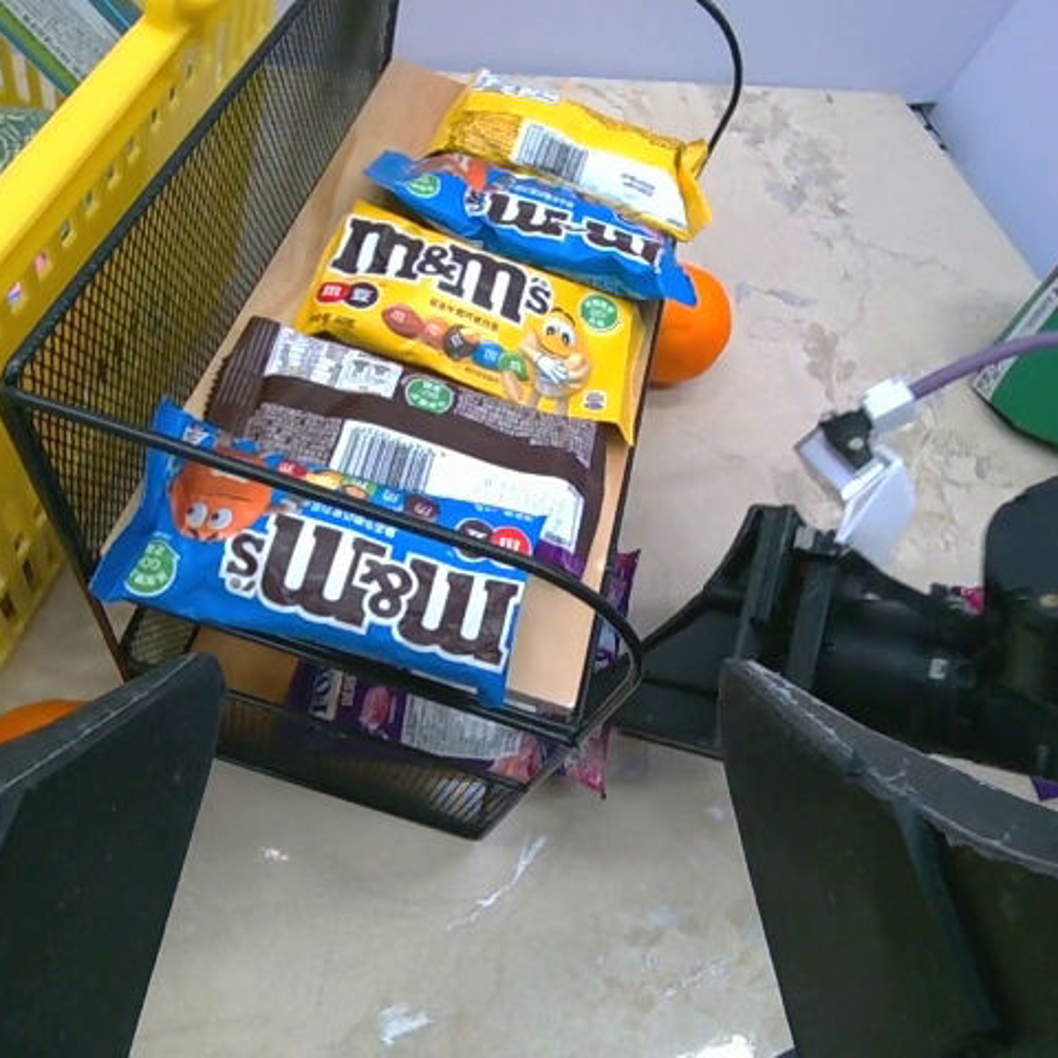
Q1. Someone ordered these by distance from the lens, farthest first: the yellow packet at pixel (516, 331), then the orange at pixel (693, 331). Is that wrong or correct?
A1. wrong

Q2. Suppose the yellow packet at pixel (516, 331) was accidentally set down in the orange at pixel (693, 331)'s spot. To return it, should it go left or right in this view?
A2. left

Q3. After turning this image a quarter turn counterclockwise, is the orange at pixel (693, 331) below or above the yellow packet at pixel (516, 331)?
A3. above

